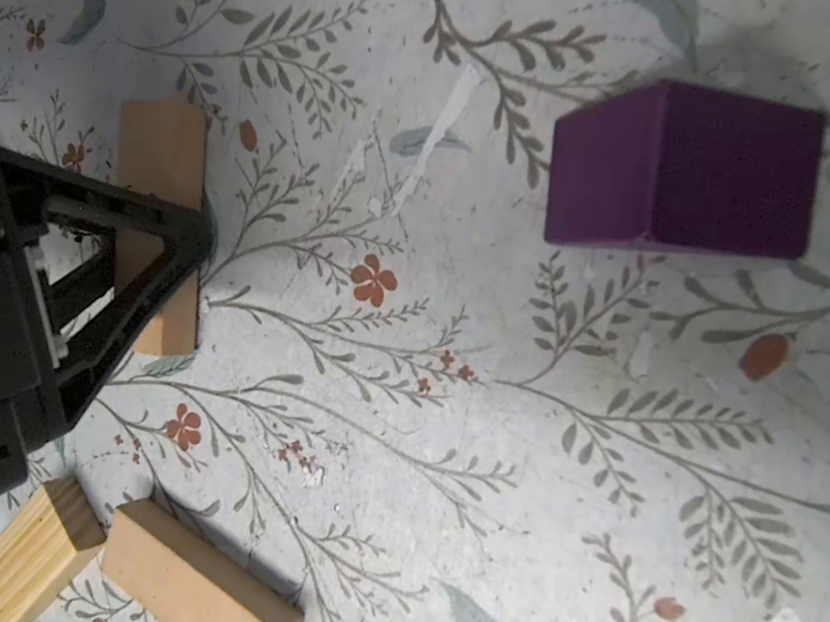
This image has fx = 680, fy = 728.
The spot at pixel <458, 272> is 0 millimetres above the table.
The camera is 171 millimetres above the table.
